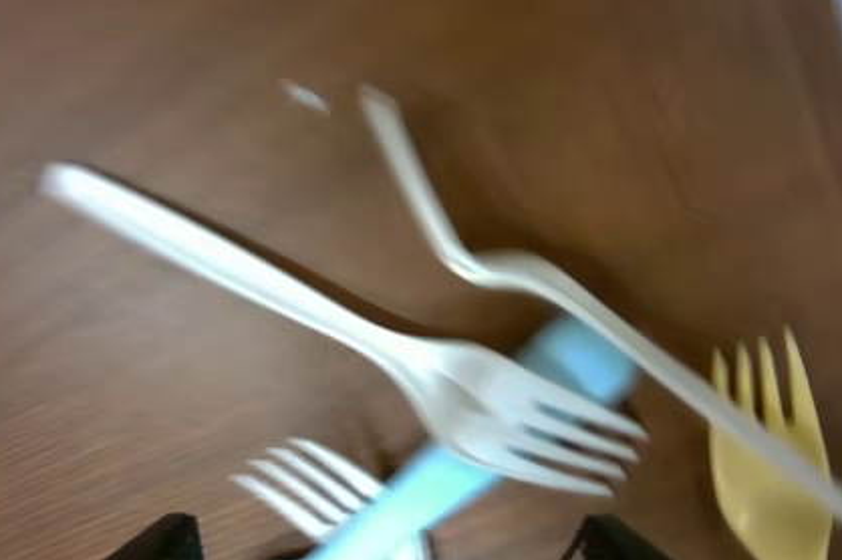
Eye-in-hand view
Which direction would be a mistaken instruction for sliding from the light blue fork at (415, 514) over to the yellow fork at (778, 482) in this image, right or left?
left
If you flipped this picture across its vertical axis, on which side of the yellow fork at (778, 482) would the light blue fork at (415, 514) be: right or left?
right
